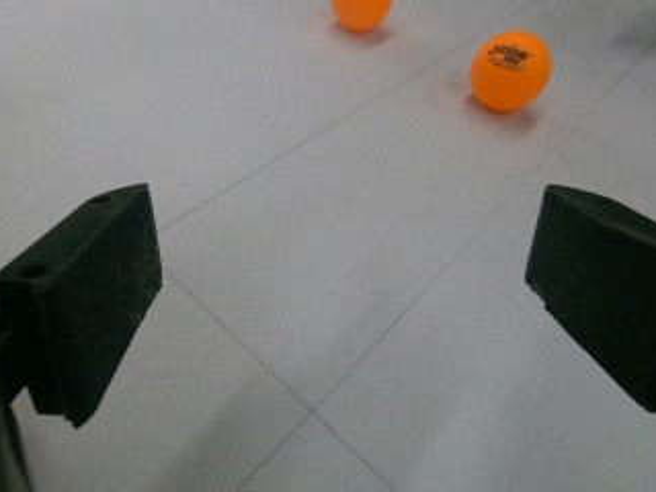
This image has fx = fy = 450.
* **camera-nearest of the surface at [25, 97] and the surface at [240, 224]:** surface at [240, 224]
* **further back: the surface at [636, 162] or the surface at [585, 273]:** surface at [636, 162]
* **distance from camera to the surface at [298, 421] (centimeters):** 13.2
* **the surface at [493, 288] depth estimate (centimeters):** 17.2
